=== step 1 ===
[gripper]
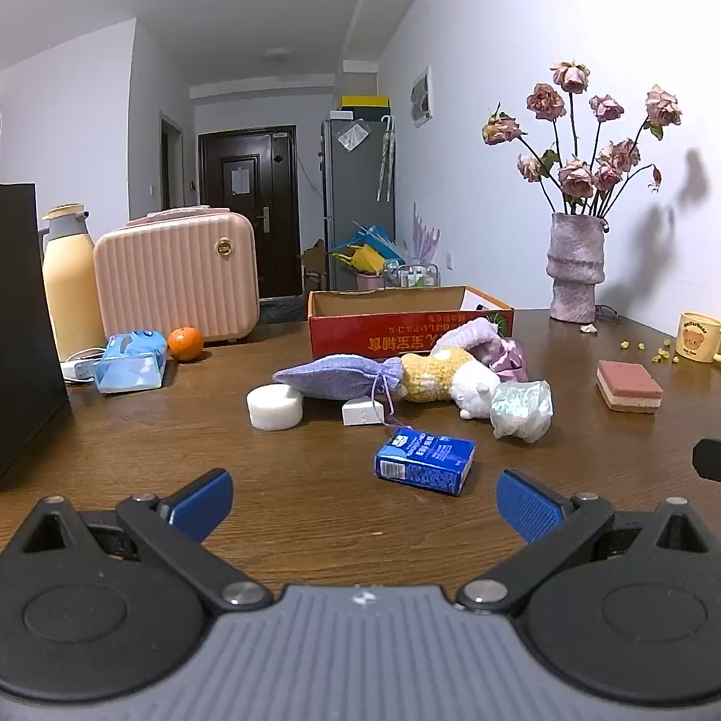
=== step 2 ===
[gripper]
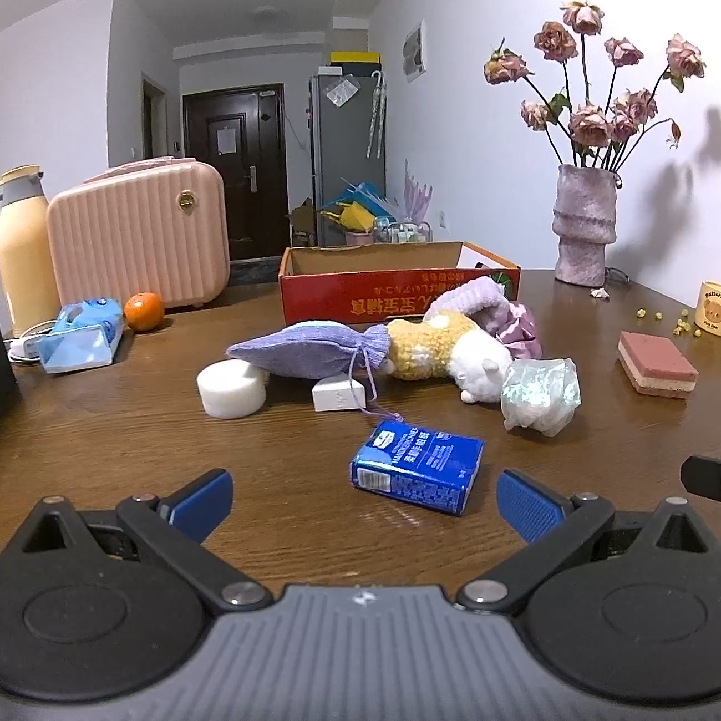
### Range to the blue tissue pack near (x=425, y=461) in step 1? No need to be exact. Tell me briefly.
325 mm from the camera.

